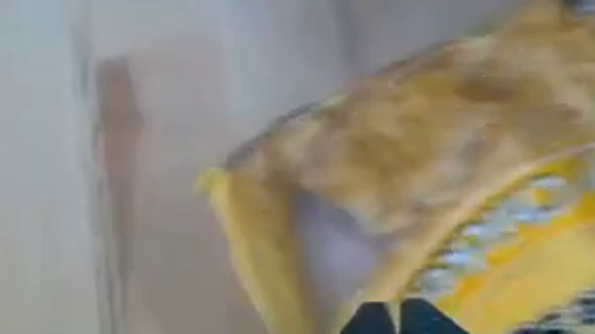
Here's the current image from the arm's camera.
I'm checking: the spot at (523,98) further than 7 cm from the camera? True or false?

true

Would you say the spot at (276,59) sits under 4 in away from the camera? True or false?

false

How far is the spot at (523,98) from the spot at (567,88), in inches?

0.4 in

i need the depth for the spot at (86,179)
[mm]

209 mm

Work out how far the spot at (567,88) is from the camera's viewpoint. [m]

0.145 m

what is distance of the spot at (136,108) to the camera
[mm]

212 mm

